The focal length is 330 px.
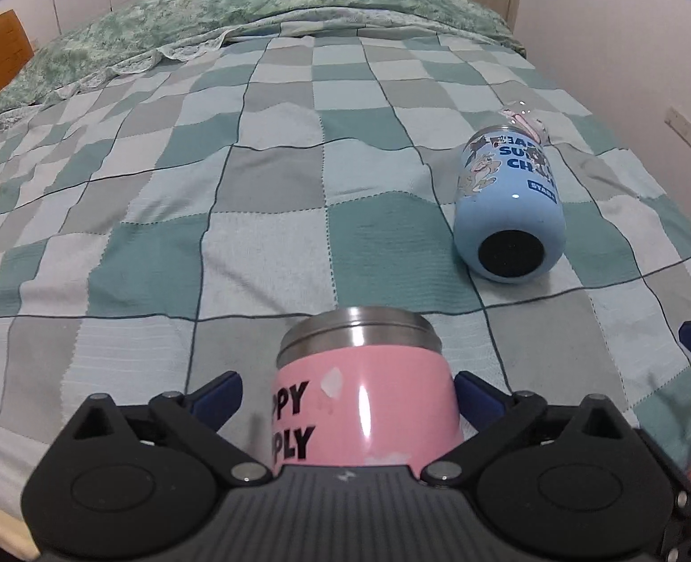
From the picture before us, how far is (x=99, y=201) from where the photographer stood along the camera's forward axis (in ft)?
0.908

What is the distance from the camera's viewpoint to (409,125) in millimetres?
357

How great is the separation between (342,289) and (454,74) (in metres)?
0.494

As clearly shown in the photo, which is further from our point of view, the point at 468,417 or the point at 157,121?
the point at 157,121

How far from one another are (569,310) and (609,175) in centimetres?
25.9

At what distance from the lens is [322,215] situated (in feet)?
0.829

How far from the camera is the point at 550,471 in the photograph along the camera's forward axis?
5.0 centimetres

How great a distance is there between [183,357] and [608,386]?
0.927 feet

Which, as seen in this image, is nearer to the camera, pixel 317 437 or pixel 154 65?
pixel 317 437

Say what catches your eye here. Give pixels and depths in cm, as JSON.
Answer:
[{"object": "pink cup", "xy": [364, 402], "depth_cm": 10.2}, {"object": "blue cup", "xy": [507, 208], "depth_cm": 17.8}]

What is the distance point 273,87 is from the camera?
16.58 inches

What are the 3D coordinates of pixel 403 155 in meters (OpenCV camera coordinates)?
(0.057, -0.123, 0.311)

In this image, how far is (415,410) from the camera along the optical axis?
10.3cm

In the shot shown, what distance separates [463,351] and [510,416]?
0.115m

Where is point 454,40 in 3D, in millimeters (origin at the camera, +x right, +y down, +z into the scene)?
(256, -577, 615)

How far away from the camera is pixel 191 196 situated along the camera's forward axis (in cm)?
27.3

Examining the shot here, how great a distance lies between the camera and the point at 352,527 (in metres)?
0.046

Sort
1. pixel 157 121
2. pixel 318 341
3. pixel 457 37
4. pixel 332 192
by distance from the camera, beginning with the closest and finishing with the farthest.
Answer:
pixel 318 341
pixel 332 192
pixel 157 121
pixel 457 37
